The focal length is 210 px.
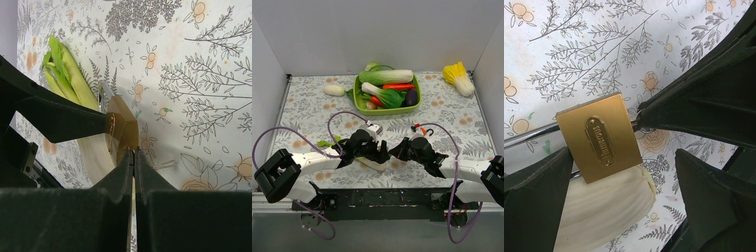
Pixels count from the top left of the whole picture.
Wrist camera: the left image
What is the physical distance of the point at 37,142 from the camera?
1.613ft

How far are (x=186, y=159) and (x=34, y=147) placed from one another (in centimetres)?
14.9

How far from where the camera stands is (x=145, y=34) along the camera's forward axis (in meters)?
0.22

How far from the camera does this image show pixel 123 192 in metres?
0.07

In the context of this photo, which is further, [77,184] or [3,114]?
[77,184]

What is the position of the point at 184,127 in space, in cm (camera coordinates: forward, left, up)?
(18.3, -5.3, -0.2)

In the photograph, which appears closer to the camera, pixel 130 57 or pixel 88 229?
pixel 88 229

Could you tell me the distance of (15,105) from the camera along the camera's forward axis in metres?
0.18

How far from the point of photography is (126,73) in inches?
9.49

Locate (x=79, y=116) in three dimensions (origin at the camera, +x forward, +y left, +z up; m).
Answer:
(0.191, 0.042, 0.009)

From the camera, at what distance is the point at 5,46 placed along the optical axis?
24.38 inches

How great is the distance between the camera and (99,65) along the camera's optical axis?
283mm

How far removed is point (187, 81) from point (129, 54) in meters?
0.09

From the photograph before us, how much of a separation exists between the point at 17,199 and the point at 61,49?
0.34 m

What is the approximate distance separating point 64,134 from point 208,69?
14.6cm

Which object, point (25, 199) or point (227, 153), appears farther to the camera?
point (227, 153)

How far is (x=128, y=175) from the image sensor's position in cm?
9.6
